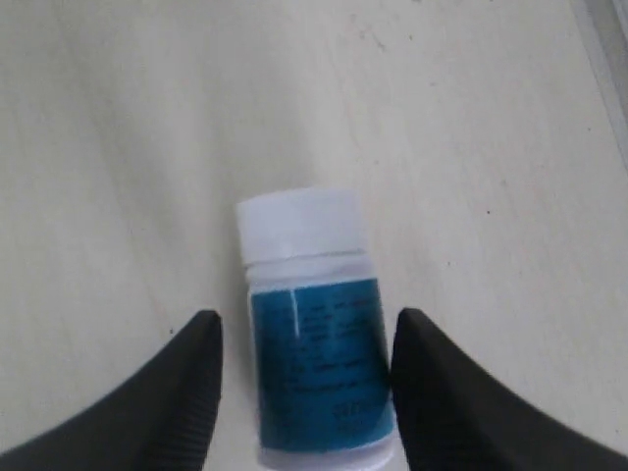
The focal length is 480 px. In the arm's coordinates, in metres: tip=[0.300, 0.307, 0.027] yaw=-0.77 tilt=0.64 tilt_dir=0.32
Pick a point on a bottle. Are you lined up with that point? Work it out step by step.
Bottle: at (326, 417)
Where the gripper would land if it went straight down: (310, 344)
Error right in the image ≈ -0.001 m
Error up in the image ≈ -0.015 m
Image right, in the arm's axes = (cos(yaw), sin(yaw)) = (cos(-0.77), sin(-0.77)) = (0.718, -0.696)
Image up, in the arm's axes = (-sin(yaw), cos(yaw)) = (0.696, 0.718)
Move = error right · image right + error up · image up = -0.001 · (0.718, -0.696) + (-0.015) · (0.696, 0.718) = (-0.011, -0.010) m
Goal = tip + move = (0.300, 0.307) + (-0.011, -0.010) = (0.289, 0.297) m
Distance to move = √((-0.011)² + (-0.010)²) = 0.015 m
Lined up (within 0.02 m)? 0.015 < 0.02, so yes
